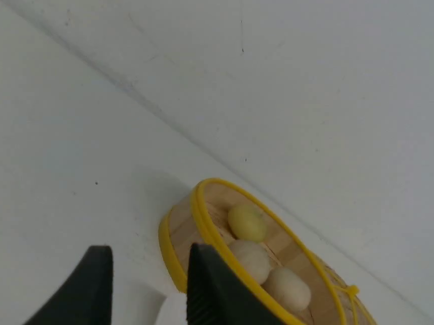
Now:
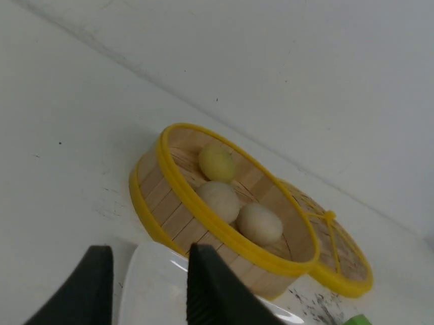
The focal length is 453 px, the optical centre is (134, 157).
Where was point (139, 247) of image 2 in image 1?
[168, 299]
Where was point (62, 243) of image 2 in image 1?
hidden
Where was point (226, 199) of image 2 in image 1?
[257, 260]
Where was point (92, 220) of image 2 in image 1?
[123, 263]
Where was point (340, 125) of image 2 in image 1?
[367, 199]
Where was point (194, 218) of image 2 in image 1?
hidden
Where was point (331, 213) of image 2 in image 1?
[354, 288]
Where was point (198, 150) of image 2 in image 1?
[228, 208]
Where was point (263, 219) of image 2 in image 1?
[292, 285]
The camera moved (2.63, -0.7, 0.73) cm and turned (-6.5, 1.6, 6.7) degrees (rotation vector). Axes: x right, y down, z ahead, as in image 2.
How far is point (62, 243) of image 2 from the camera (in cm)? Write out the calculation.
Match in image 1: hidden, so can't triangulate
Depth ≈ 38.1 cm
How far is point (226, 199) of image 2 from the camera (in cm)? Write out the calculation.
Match in image 1: (257, 260)
Lens distortion: small
With the camera's turn undone = (257, 260) rotated by (6.5, -1.6, -6.7) degrees = (249, 193)
Parallax in x = 249 - 226 = 23 px
Pixels from centre = 249 - 134 = 115 px
Depth = (focal length × move right - pixels from centre × move ahead) / parallax = (453 × 2.63 - 115 × 0.73) / 23 = (1191.39 - 83.95) / 23 = 1107.44 / 23 = 48.1 cm
